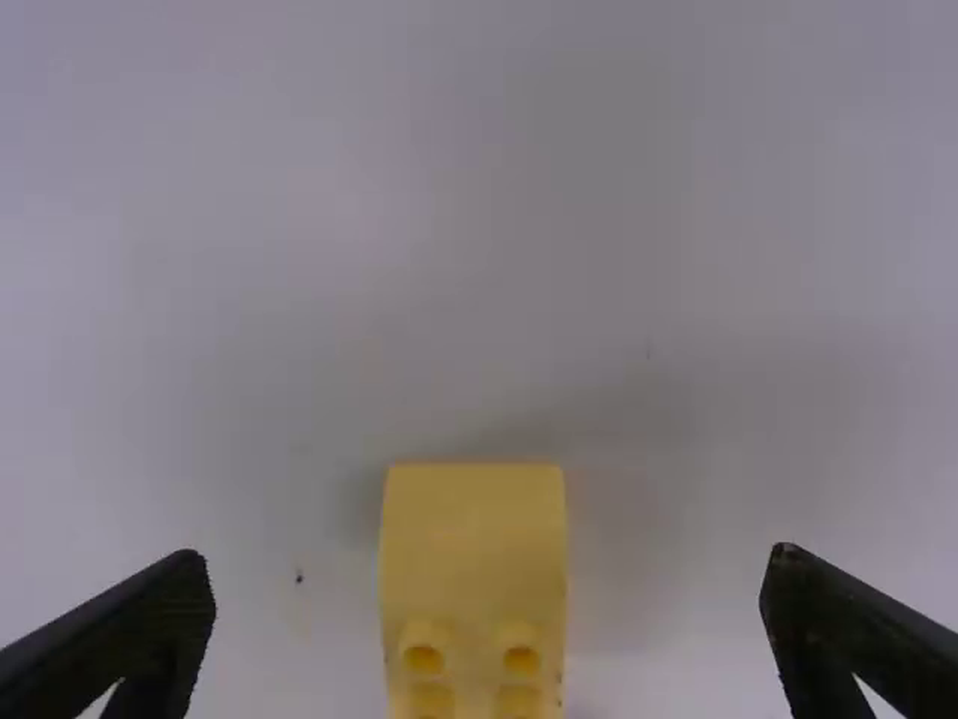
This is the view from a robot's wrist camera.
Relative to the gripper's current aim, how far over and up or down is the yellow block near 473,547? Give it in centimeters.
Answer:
left by 0.2; up by 0.8
